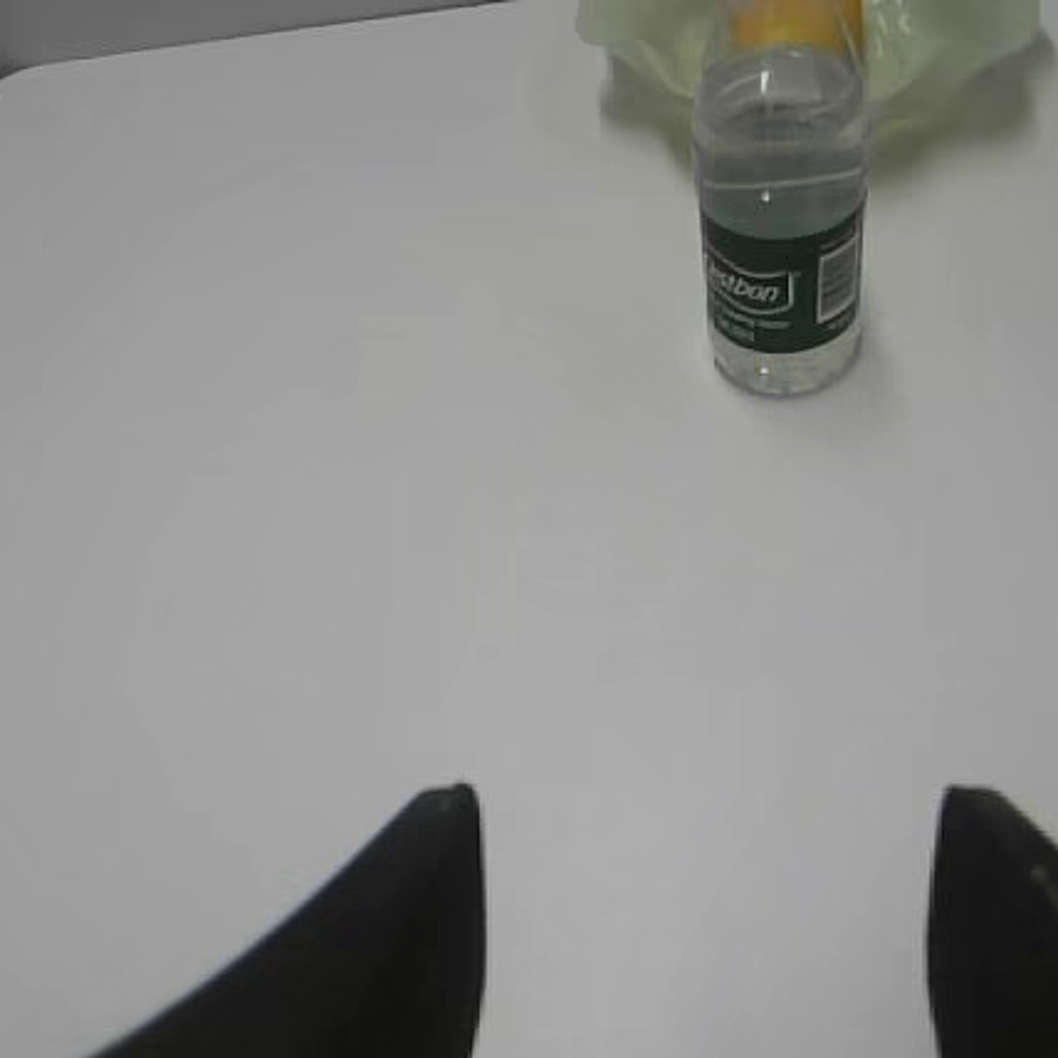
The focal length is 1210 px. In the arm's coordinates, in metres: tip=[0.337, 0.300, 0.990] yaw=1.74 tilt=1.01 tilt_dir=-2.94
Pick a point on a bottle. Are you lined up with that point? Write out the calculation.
Bottle: pixel (777, 122)
Spot straight below the gripper: below the image
Offset right in the image ~ 0.022 m
Offset up in the image ~ 0.289 m
Image right, in the arm's axes = (cos(yaw), sin(yaw)) = (cos(1.74), sin(1.74)) = (-0.168, 0.986)
Image up, in the arm's axes = (-sin(yaw), cos(yaw)) = (-0.986, -0.168)
Move = offset right * image right + offset up * image up = 0.022 * (-0.168, 0.986) + 0.289 * (-0.986, -0.168) = (-0.289, -0.027) m
Target = tip + move = (0.337, 0.300) + (-0.289, -0.027) = (0.048, 0.273) m
Distance to move = sqrt((-0.289)**2 + (-0.027)**2) = 0.290 m
Lined up (within 0.02 m)? 0.290 >= 0.02, so no
